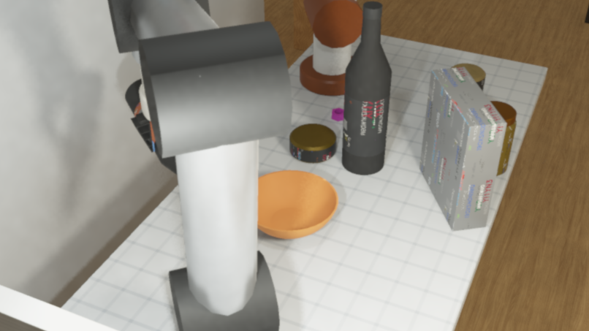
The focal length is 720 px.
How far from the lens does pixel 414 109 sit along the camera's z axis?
1431 mm

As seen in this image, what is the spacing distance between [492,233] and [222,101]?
161.2cm

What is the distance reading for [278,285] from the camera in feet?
3.445

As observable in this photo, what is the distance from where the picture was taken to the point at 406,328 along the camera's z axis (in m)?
0.984

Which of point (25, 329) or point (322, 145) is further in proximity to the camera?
point (322, 145)

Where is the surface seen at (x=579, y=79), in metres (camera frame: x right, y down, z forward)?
(1.083, -0.328, 2.736)

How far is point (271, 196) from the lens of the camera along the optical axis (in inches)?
46.74

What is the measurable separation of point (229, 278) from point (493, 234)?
1.430 meters

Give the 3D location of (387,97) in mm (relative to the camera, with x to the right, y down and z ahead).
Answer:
(153, -112, 1184)

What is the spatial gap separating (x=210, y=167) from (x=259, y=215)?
0.529m

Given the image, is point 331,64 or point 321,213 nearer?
point 321,213

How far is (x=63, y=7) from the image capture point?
1.141 m

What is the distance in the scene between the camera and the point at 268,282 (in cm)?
82.0

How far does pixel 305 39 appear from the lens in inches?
113.83

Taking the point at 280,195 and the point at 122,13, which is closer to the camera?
the point at 122,13

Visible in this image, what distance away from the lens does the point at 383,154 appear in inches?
49.39

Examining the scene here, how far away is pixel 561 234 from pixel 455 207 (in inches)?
41.75
